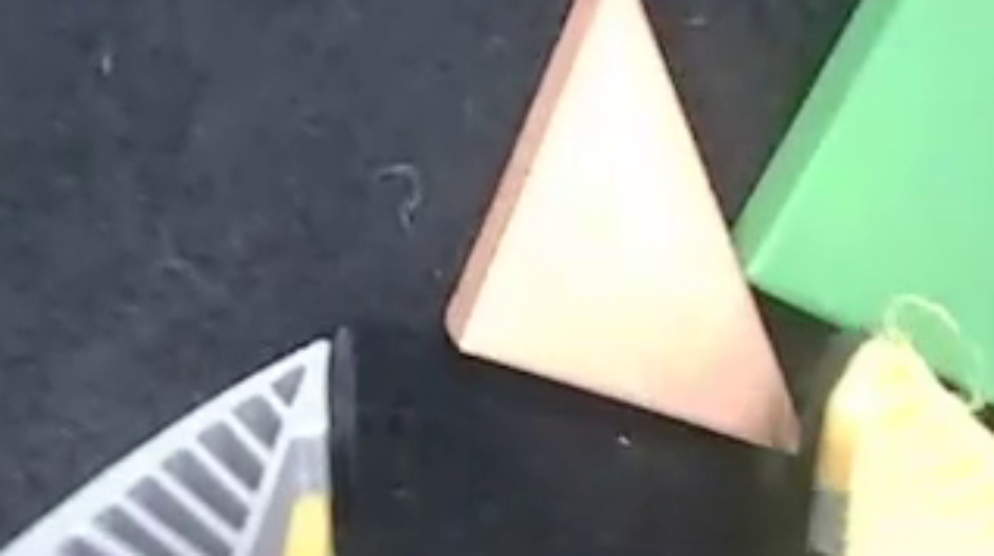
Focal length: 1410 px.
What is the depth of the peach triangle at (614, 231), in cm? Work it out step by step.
Physical size ≈ 2.5 cm
Edges: (453, 291), (714, 194)
Size in pixels = √((714 - 453)² + (291 - 194)²) = 278 px
Distance from the camera = focal length × physical size / size in pixels = 1410 × 2.5 / 278 = 12.7 cm
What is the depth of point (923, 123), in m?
0.122
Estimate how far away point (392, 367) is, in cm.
13.0
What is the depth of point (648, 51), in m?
0.123
